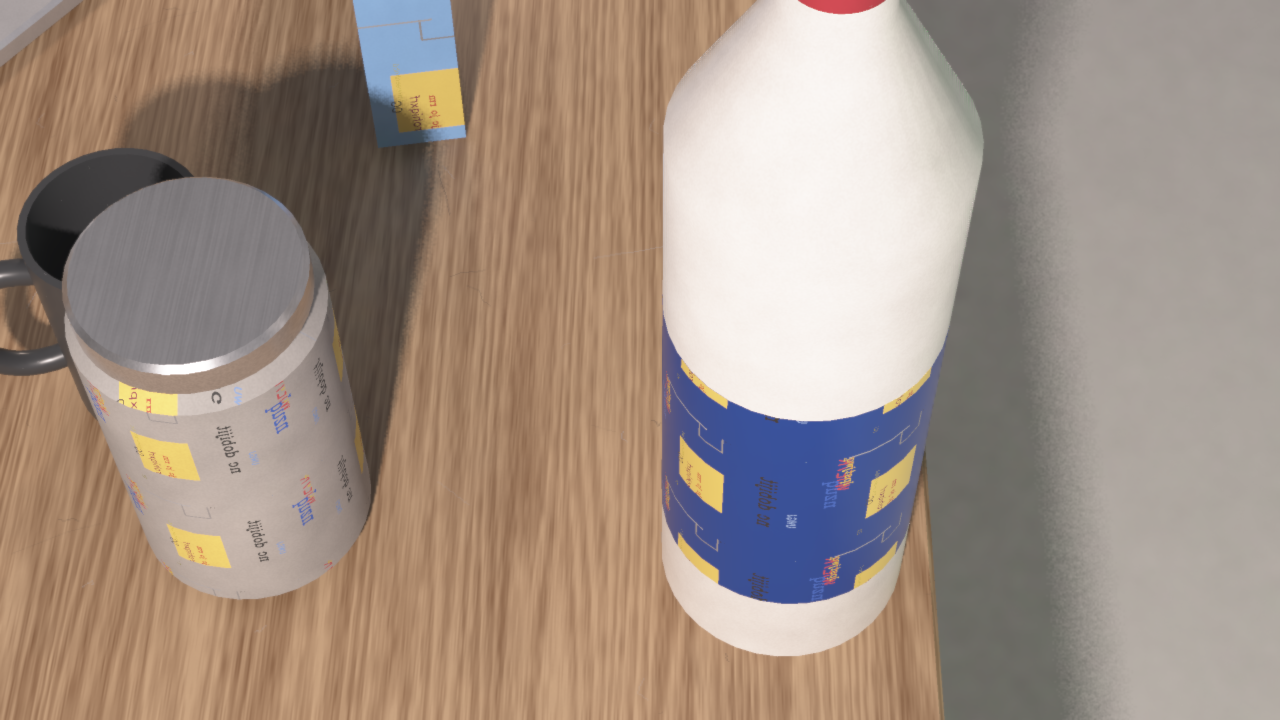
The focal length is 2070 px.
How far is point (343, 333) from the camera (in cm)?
81.6
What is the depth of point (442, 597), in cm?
75.0
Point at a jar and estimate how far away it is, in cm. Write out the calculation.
Position in the image: (219, 384)
Edges: (105, 435), (339, 339)
Span in pixels = sqrt((339 - 105)^2 + (435 - 339)^2) = 253 px
True span: about 8.2 cm
Distance = focal length * true span / span in pixels = 2070 * 8.2 / 253 = 67.1 cm
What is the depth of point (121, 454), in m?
0.682
